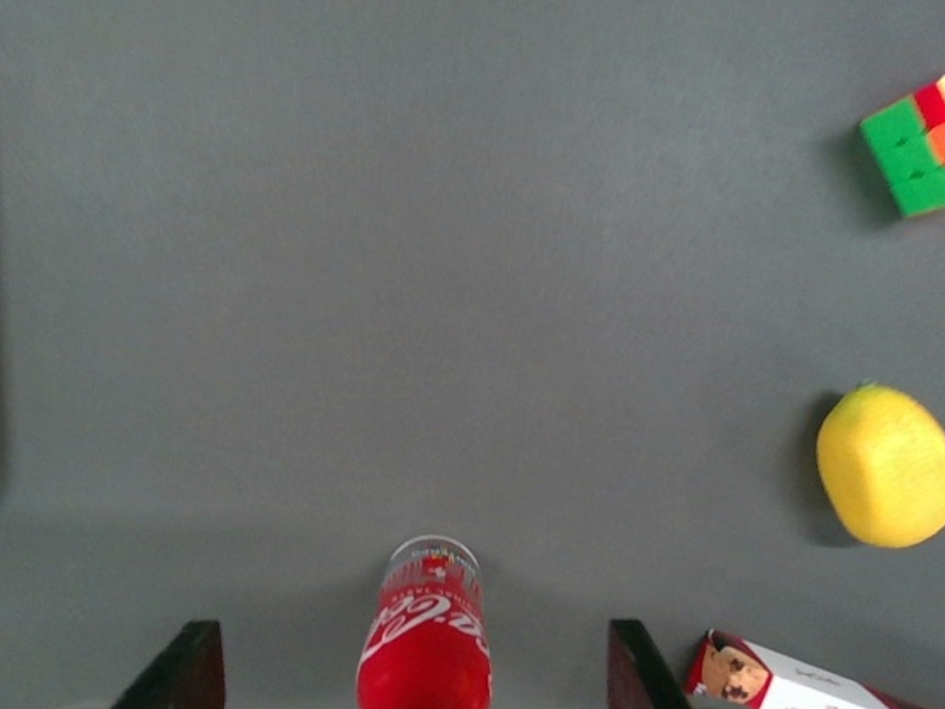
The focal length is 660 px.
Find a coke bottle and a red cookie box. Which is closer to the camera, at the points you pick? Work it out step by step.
Coke bottle: at (424, 670), depth ≈ 22.5 cm
Red cookie box: at (825, 699), depth ≈ 32.7 cm
Compare the depths: 22.5 < 32.7
Answer: coke bottle
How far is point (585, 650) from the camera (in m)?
0.36
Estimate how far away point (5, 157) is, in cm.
32.6
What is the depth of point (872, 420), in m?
0.31
